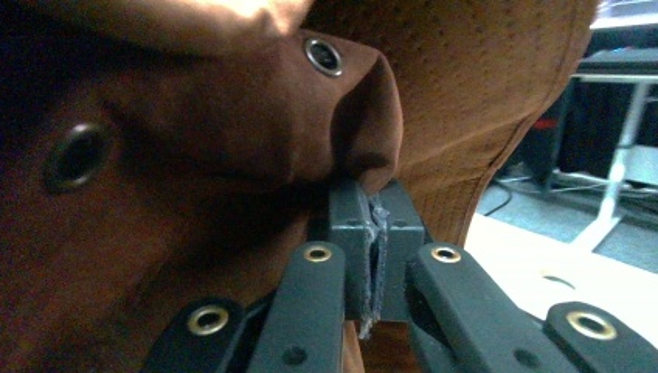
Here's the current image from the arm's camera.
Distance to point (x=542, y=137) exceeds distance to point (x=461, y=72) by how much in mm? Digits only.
1516
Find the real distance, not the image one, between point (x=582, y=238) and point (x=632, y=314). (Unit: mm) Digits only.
1279
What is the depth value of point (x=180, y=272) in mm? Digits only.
85
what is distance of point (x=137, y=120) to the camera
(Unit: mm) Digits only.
86
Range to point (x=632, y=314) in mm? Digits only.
390
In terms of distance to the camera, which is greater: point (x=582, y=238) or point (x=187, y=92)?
point (x=582, y=238)
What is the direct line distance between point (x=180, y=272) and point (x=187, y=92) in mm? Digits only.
47
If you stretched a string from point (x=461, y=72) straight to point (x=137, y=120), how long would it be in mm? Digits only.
102
